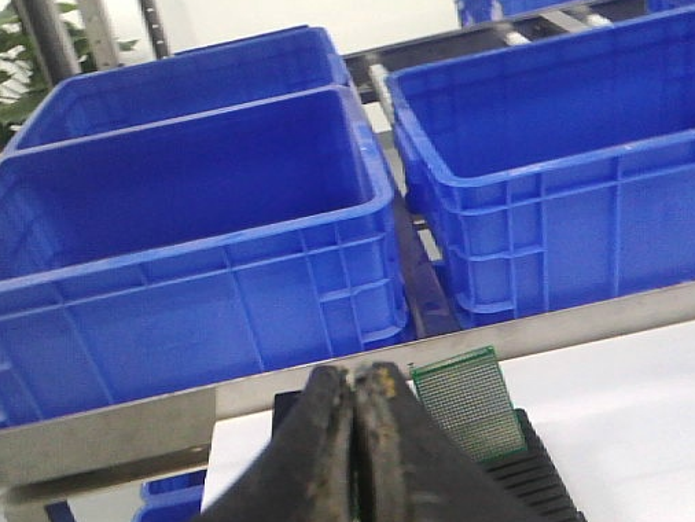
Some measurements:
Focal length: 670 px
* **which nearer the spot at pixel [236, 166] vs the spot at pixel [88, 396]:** The spot at pixel [88, 396].
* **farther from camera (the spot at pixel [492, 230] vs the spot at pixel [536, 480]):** The spot at pixel [492, 230].
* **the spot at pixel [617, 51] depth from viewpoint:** 0.801 metres.
